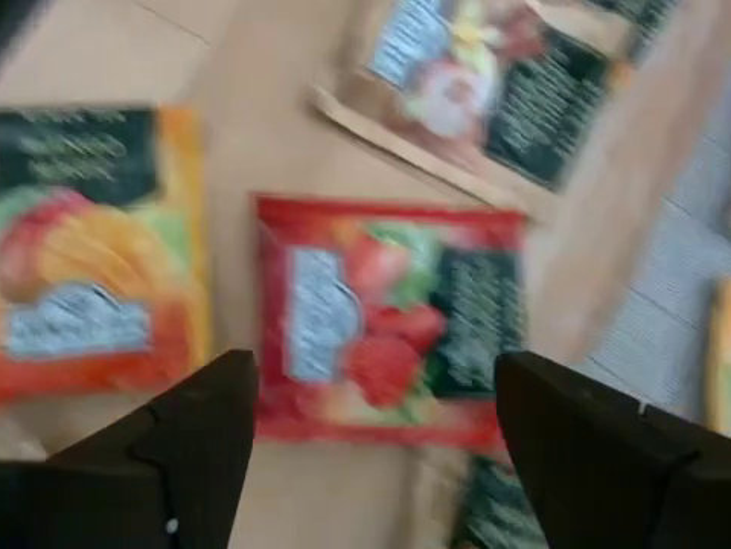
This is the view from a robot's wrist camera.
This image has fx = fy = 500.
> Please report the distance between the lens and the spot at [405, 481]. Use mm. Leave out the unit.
132
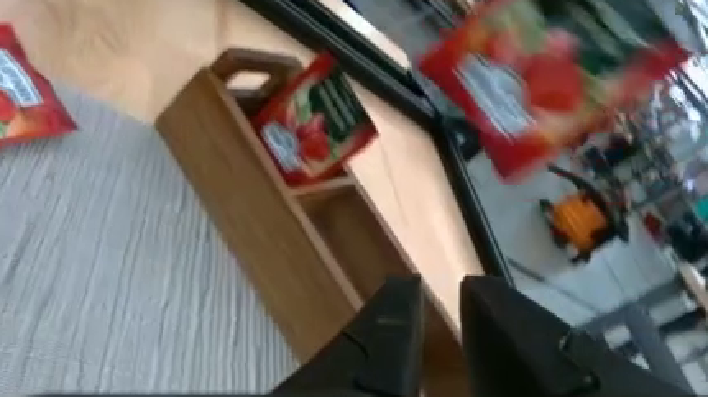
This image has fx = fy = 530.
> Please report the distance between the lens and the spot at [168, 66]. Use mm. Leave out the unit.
344
